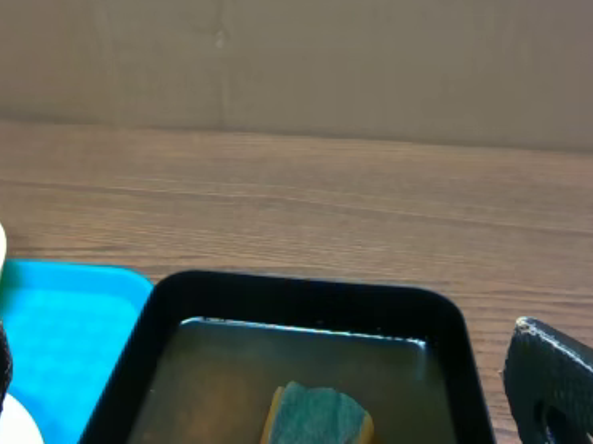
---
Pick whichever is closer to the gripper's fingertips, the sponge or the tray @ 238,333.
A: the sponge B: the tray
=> A
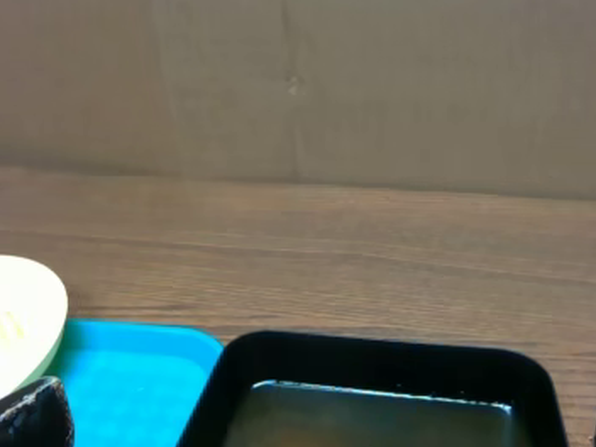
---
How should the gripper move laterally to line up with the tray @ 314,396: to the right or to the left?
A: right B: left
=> B
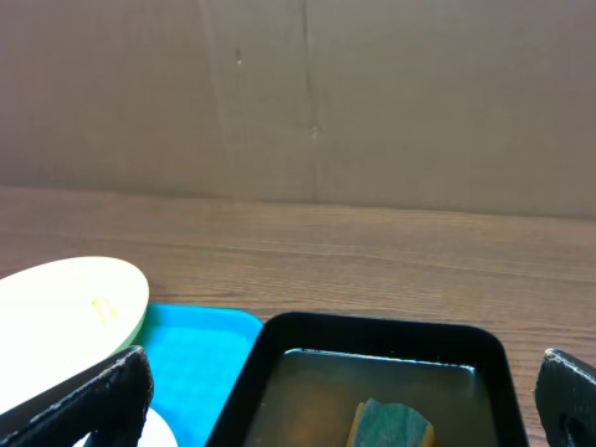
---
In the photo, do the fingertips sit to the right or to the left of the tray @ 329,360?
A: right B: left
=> A
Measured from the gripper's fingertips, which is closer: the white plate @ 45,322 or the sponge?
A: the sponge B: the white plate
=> A
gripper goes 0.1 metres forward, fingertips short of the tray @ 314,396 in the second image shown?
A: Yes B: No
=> A
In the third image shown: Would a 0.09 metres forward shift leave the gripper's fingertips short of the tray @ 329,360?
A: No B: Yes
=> B
